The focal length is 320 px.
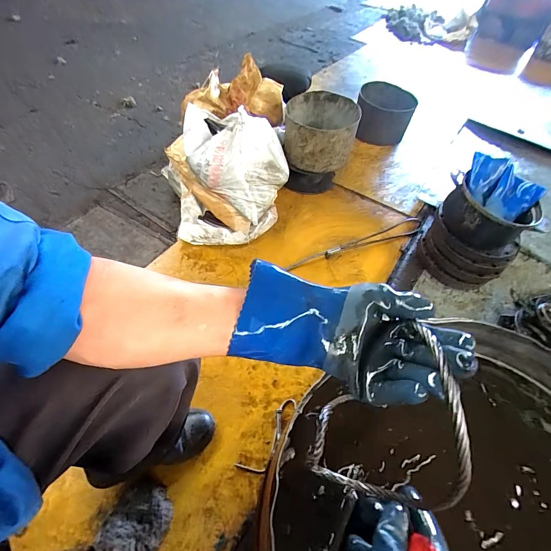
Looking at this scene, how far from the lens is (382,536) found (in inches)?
12.45

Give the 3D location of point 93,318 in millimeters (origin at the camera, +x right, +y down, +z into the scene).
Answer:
(-166, 39, 285)

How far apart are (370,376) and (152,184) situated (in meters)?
1.232

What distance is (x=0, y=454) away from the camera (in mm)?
307

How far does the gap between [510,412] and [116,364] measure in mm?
595

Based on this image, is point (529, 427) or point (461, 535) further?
point (529, 427)

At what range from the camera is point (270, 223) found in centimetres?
119.8

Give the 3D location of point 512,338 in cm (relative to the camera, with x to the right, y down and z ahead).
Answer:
(37.9, 10.1, 53.7)

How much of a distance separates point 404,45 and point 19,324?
276.5cm

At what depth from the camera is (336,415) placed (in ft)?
1.715

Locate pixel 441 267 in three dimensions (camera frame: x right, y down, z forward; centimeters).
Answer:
(52.8, -2.7, 105.8)

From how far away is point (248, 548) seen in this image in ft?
2.064

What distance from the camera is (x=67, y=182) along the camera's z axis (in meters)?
1.239

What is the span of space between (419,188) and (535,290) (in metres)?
0.556

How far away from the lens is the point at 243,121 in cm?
106.4

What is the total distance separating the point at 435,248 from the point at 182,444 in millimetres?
919

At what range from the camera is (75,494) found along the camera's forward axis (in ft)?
2.221

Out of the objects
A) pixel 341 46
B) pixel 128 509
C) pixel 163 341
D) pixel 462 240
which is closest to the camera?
pixel 163 341

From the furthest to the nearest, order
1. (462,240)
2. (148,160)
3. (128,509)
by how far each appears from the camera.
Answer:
(148,160)
(462,240)
(128,509)

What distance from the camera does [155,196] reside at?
4.124 ft

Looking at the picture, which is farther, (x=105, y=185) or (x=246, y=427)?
(x=105, y=185)

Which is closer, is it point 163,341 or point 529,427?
point 163,341

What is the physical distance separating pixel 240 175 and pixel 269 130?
202 mm
